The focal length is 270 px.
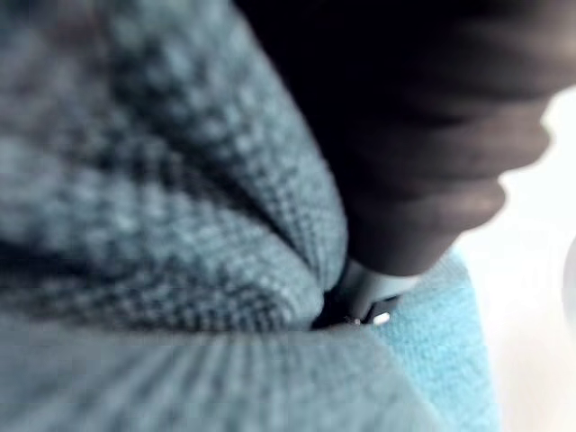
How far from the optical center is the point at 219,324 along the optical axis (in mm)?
51

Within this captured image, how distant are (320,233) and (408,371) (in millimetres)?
52

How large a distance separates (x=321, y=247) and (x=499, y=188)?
0.138ft

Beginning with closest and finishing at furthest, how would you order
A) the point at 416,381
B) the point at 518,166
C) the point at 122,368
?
1. the point at 122,368
2. the point at 518,166
3. the point at 416,381

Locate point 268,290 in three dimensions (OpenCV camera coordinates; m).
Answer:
(-0.005, 0.013, 0.052)

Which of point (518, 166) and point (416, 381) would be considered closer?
point (518, 166)

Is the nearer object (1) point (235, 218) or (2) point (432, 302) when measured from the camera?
(1) point (235, 218)

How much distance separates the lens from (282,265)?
0.178ft

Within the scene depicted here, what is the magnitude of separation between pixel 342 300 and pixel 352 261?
16mm

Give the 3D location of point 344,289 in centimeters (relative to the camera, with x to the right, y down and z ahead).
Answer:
(1.4, 1.9, 8.0)

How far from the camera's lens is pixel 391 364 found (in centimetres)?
6.4

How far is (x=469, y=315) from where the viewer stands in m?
0.09

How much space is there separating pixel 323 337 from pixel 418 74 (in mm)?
53

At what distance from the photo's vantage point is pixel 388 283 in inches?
2.90

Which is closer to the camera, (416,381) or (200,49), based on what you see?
(200,49)

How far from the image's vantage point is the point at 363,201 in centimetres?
6.1

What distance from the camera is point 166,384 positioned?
37 millimetres

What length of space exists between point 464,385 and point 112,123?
114 millimetres

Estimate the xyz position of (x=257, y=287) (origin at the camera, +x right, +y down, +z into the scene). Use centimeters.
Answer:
(-0.7, 1.2, 5.1)

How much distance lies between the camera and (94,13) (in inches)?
1.40

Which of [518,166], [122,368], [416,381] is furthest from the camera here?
[416,381]

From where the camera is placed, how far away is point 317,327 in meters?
0.08

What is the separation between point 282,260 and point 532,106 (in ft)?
0.17
